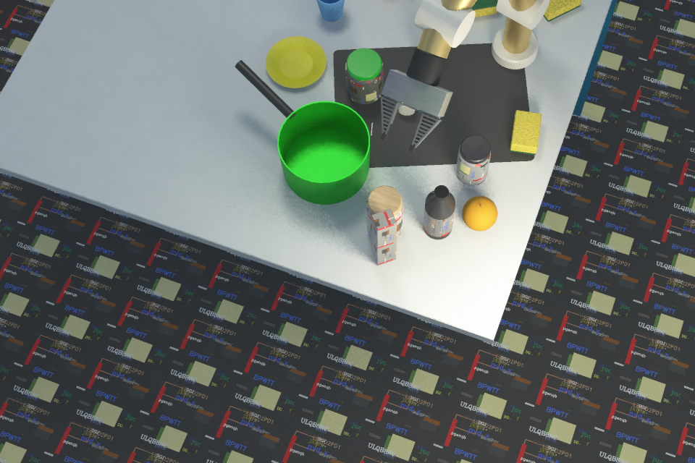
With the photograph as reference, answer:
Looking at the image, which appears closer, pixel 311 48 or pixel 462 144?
pixel 462 144

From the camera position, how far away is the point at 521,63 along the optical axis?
2.622m

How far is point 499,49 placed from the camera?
2.630 meters

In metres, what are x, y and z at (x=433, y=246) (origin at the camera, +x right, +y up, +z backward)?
(0.186, -0.032, -2.475)

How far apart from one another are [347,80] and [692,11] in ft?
4.861

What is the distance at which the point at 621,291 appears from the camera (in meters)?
3.169

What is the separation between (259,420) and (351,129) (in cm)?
91.7

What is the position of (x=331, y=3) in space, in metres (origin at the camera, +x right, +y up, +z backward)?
(-0.037, 0.546, -2.729)

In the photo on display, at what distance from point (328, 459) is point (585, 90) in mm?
1270

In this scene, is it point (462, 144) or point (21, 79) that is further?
point (21, 79)

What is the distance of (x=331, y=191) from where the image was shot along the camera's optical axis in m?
2.458

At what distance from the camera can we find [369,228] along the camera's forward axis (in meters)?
2.449

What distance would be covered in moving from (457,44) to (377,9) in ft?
1.834

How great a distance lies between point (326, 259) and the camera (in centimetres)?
246.9

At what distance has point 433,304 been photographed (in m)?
2.421

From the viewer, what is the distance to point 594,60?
10.238 ft

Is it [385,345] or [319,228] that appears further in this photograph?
[385,345]
